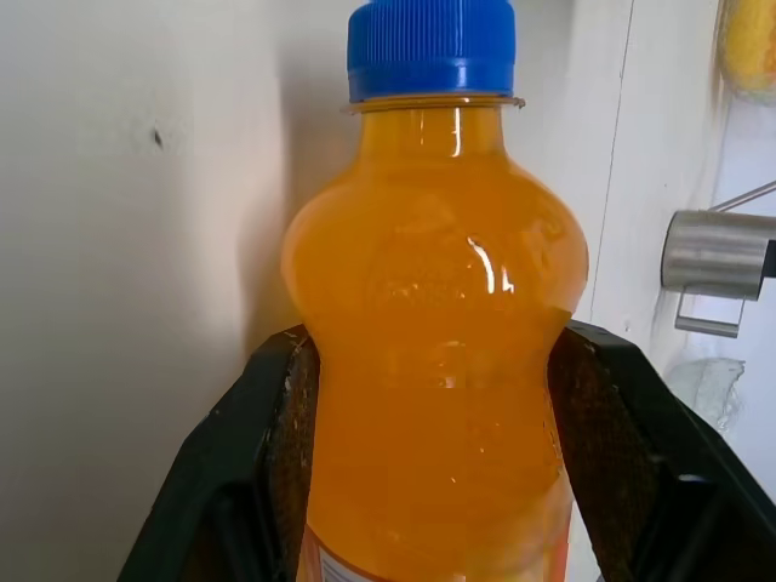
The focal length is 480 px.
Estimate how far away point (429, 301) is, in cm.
7.5
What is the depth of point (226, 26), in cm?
8.6
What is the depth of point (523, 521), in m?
0.09
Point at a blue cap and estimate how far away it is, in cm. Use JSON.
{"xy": [431, 46], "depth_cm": 7.2}
